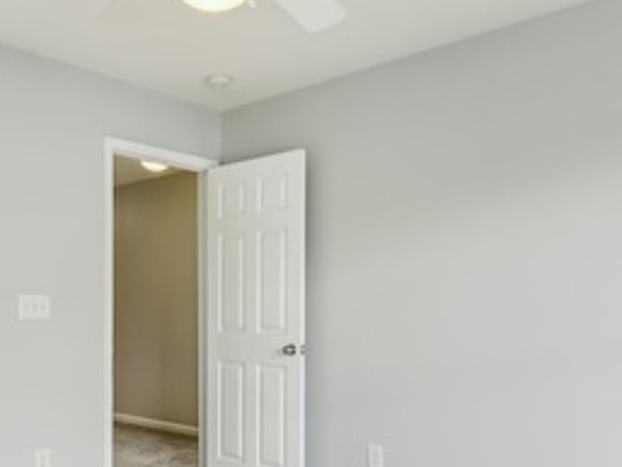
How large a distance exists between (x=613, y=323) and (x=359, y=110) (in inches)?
64.1

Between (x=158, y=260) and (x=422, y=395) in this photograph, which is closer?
(x=422, y=395)

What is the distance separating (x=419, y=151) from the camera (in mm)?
3419

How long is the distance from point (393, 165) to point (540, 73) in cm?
77

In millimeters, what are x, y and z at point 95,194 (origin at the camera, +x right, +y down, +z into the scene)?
(-1149, -194, 3458)

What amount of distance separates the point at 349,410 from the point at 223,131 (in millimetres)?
1907

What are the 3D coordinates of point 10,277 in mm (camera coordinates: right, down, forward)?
(-1445, 212, 3049)

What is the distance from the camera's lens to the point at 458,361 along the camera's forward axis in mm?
3170

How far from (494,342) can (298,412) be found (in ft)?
3.64

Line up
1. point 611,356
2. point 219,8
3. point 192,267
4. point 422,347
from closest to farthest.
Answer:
point 219,8, point 611,356, point 422,347, point 192,267

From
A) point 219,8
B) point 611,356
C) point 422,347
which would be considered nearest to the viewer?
point 219,8

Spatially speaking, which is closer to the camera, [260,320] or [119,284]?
[260,320]

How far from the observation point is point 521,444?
2951 millimetres

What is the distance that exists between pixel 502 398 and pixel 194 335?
346 cm

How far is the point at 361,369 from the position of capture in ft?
11.4

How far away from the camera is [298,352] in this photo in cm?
358

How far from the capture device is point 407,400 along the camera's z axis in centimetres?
330

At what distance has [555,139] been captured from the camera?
3.03 meters

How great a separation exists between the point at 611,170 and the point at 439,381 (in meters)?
1.16

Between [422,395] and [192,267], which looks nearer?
[422,395]

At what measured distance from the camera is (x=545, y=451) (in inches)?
114

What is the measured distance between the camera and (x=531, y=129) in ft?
10.2

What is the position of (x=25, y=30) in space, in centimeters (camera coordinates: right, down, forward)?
(-130, -90, 300)
